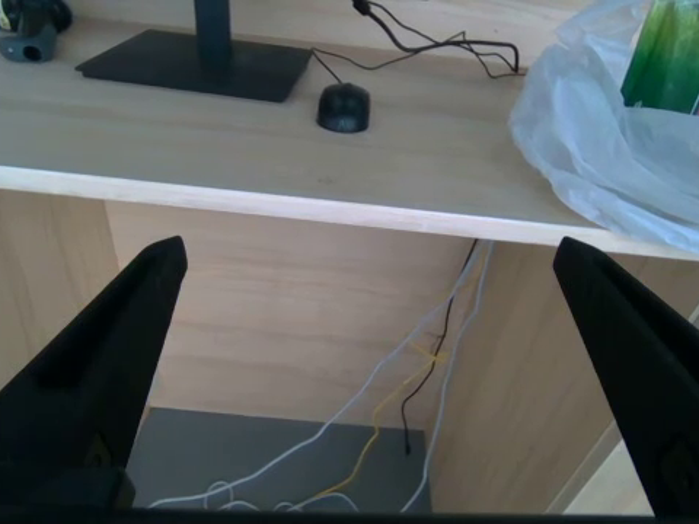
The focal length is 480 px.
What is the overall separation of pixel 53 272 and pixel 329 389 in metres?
0.65

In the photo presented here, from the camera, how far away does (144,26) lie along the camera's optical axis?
634 mm

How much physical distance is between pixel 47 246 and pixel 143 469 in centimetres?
64.2

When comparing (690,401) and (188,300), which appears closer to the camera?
(690,401)

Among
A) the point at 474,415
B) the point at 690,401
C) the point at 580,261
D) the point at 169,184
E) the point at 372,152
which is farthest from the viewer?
the point at 474,415

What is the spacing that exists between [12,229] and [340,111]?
469 mm

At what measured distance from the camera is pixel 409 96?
51.0 centimetres

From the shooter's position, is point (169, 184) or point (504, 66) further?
point (504, 66)

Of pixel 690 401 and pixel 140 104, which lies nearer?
pixel 690 401

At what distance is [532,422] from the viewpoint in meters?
0.64

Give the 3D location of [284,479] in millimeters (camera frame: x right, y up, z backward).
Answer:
(-148, -501, -1066)

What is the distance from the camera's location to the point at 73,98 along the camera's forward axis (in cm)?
41.5

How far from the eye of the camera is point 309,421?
46.33 inches

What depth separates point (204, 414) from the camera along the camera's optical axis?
1166 mm

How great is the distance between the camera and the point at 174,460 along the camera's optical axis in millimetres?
1081

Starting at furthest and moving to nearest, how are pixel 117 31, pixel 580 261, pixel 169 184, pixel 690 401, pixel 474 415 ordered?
pixel 474 415, pixel 117 31, pixel 169 184, pixel 580 261, pixel 690 401

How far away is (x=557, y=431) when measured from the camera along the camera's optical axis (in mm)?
584

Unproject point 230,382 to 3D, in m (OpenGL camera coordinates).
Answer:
(-0.285, -0.290, -1.121)

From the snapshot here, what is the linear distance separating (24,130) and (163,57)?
0.21 m

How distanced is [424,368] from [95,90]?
2.689 feet

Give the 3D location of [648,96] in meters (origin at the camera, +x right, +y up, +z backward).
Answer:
(0.226, 0.125, -0.358)

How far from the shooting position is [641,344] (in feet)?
0.31

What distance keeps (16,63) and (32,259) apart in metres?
0.28
